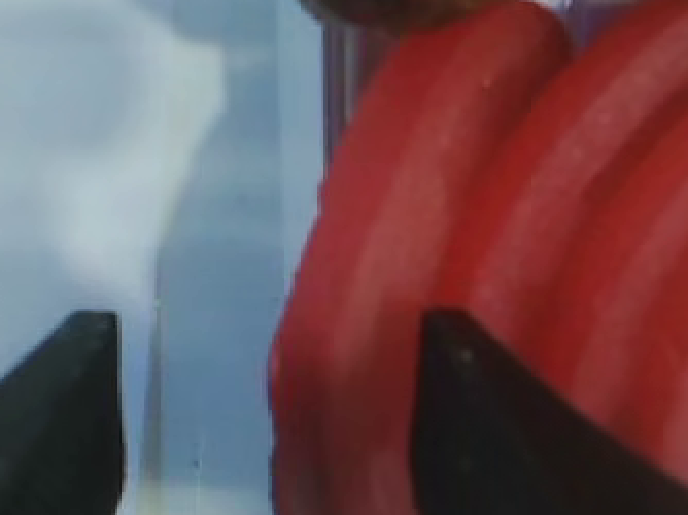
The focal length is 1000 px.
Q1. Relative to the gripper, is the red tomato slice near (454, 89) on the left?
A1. nope

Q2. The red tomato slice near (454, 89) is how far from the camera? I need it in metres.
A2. 0.111 metres

